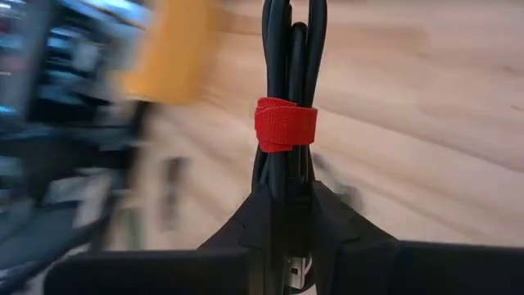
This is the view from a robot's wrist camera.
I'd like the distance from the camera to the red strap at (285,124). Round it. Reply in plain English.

The camera is separated from the red strap at (285,124) by 0.09 m.

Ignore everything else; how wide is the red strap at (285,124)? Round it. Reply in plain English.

To grasp the red strap at (285,124), the gripper must open about 0.02 m.

